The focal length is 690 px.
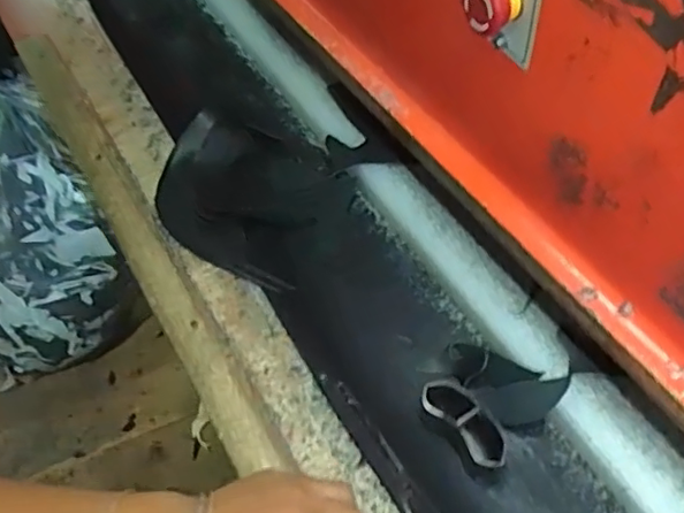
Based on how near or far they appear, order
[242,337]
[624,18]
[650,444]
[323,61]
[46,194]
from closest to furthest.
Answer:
[624,18], [650,444], [242,337], [323,61], [46,194]

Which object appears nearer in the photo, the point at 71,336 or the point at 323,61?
the point at 323,61

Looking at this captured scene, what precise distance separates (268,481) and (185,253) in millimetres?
260

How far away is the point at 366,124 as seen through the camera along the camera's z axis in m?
0.686

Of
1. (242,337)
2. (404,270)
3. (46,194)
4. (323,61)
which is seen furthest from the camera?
(46,194)

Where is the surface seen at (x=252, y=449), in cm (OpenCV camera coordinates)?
(-6.4, 13.9, 49.4)

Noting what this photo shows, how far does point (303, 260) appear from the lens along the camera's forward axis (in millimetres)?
633

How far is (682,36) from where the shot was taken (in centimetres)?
35.2

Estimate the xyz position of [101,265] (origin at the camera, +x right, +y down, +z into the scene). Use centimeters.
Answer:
(-48.4, 1.7, 138.4)

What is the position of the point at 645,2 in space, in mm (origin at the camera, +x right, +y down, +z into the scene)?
(160, -134, 363)

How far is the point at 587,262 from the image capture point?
0.510 meters

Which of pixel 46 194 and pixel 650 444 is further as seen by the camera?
pixel 46 194

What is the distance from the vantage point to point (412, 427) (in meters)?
0.539

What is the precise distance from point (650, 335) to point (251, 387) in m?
0.296

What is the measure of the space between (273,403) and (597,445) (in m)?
0.244

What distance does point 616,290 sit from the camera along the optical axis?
1.619 ft

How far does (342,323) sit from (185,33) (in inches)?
18.47

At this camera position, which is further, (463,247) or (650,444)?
(463,247)

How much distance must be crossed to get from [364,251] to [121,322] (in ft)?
3.500

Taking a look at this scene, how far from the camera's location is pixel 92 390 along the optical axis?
1.461 meters

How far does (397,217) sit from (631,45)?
29.7 centimetres

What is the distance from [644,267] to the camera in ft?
1.505

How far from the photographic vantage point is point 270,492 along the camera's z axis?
42.3cm
